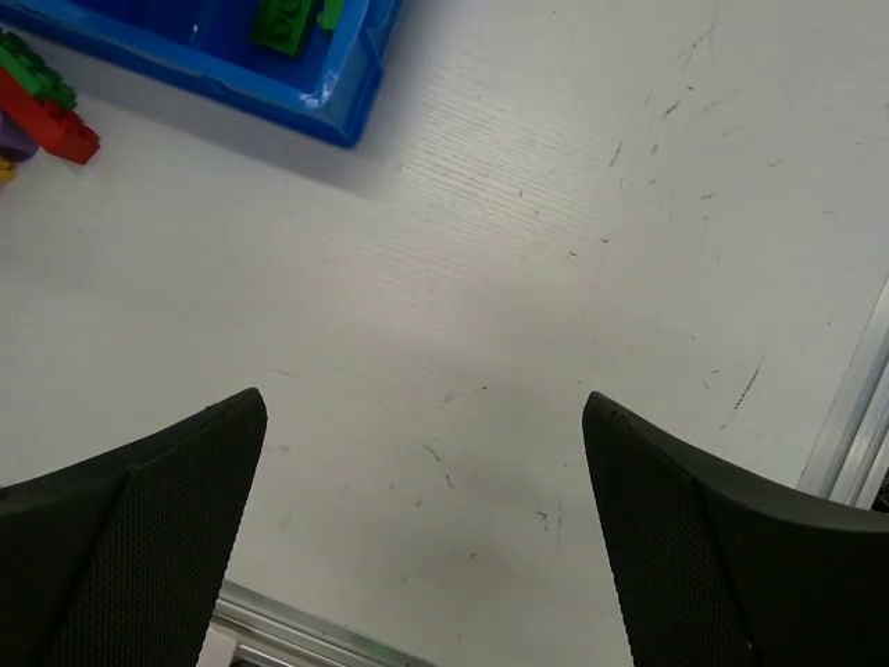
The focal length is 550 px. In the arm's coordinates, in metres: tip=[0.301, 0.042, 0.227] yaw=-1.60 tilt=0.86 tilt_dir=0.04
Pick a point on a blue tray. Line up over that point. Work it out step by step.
Blue tray: pixel (100, 27)
Going straight down, the gripper lands at: (459, 358)
Gap right in the image ≈ -0.188 m
Gap up in the image ≈ 0.177 m
Image right, in the arm's axes = (cos(yaw), sin(yaw)) = (cos(-1.60), sin(-1.60)) = (-0.029, -1.000)
Image up, in the arm's axes = (-sin(yaw), cos(yaw)) = (1.000, -0.029)
Move = gap right × image right + gap up × image up = -0.188 × (-0.029, -1.000) + 0.177 × (1.000, -0.029) = (0.182, 0.183) m
New position = tip + move = (0.301, 0.042) + (0.182, 0.183) = (0.483, 0.225) m
Distance to move = √(0.182² + 0.183²) = 0.258 m
Lined up before the move (within 0.02 m)? 0.258 ≥ 0.02, so no
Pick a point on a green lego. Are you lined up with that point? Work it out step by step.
Green lego: pixel (60, 91)
Going straight down, the gripper lands at: (459, 358)
Gap right in the image ≈ -0.268 m
Gap up in the image ≈ 0.175 m
Image right, in the arm's axes = (cos(yaw), sin(yaw)) = (cos(-1.60), sin(-1.60)) = (-0.029, -1.000)
Image up, in the arm's axes = (-sin(yaw), cos(yaw)) = (1.000, -0.029)
Move = gap right × image right + gap up × image up = -0.268 × (-0.029, -1.000) + 0.175 × (1.000, -0.029) = (0.183, 0.263) m
New position = tip + move = (0.301, 0.042) + (0.183, 0.263) = (0.484, 0.305) m
Distance to move = √(0.183² + 0.263²) = 0.320 m
Lined up (within 0.02 m)? 0.320 ≥ 0.02, so no
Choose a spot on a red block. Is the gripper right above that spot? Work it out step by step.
Red block: pixel (57, 128)
Going straight down, the gripper lands at: (459, 358)
Gap right in the image ≈ -0.259 m
Gap up in the image ≈ 0.145 m
Image right, in the arm's axes = (cos(yaw), sin(yaw)) = (cos(-1.60), sin(-1.60)) = (-0.029, -1.000)
Image up, in the arm's axes = (-sin(yaw), cos(yaw)) = (1.000, -0.029)
Move = gap right × image right + gap up × image up = -0.259 × (-0.029, -1.000) + 0.145 × (1.000, -0.029) = (0.153, 0.255) m
New position = tip + move = (0.301, 0.042) + (0.153, 0.255) = (0.454, 0.297) m
Distance to move = √(0.153² + 0.255²) = 0.297 m
Lined up (within 0.02 m)? 0.297 ≥ 0.02, so no
